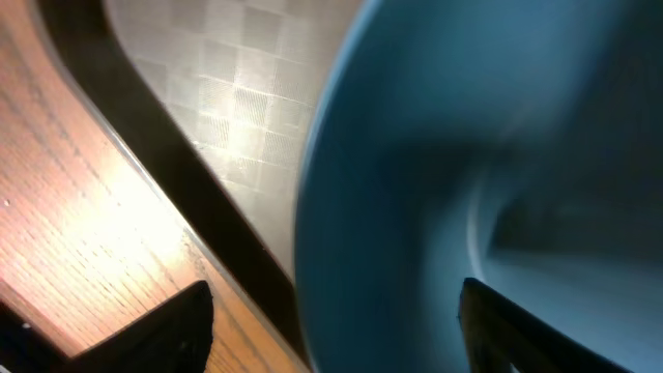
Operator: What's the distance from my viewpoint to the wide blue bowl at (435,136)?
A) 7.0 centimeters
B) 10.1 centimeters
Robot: B) 10.1 centimeters
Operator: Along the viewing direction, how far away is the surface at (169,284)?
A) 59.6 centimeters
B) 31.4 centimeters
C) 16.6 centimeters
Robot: C) 16.6 centimeters
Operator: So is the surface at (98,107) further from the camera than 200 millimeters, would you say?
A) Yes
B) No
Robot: B) No
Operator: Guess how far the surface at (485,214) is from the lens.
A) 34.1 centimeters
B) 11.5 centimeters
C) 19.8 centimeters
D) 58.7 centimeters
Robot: B) 11.5 centimeters
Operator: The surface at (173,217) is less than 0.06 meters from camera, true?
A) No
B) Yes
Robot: A) No
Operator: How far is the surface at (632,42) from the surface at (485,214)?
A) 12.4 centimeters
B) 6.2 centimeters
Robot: B) 6.2 centimeters
